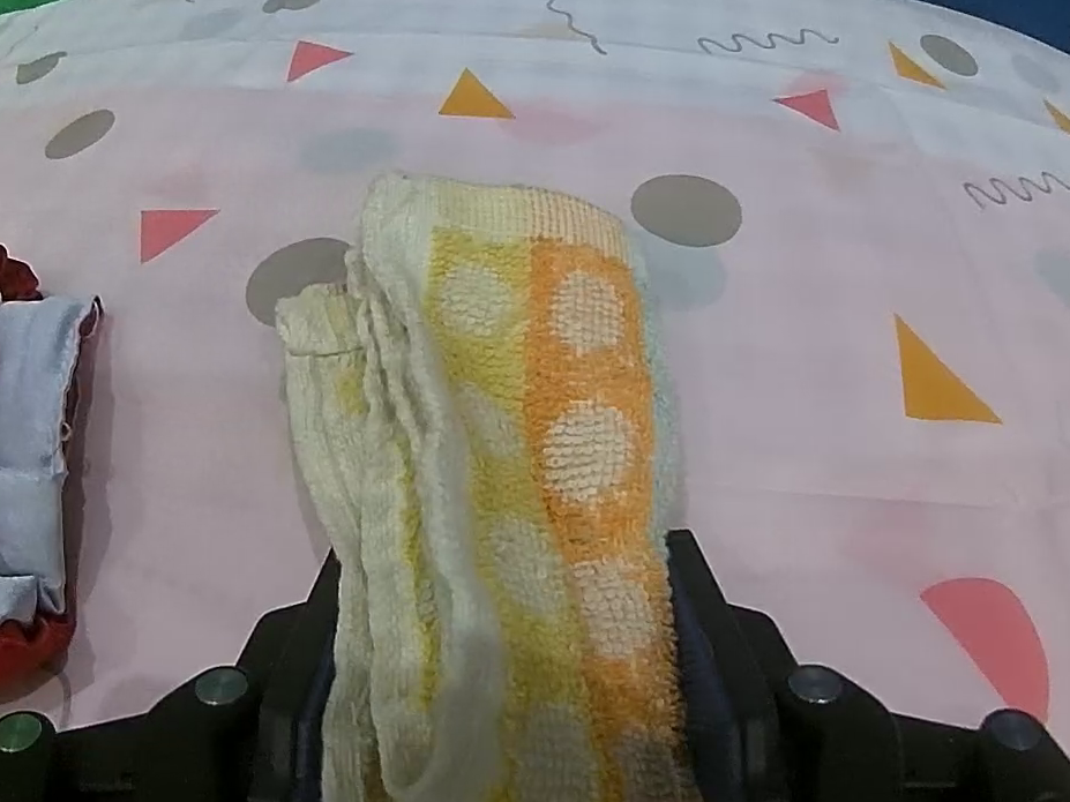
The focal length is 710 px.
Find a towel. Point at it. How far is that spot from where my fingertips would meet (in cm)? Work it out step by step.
Where the fingertips would meet: at (515, 563), depth ≈ 12.9 cm
Towel: at (478, 396), depth ≈ 10.8 cm
Ahead = object depth − fingertip depth = 10.8 − 12.9 = -2.1 cm
Right of the fingertips ≈ -0.6 cm
Down from the fingertips ≈ -3.2 cm
Total distance = √(ahead² + right² + down²) = √((-2.1)² + (-0.6)² + (-3.2)²) = 3.9 cm
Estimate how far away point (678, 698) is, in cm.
8.5
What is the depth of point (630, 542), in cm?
9.9
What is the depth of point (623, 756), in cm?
8.0
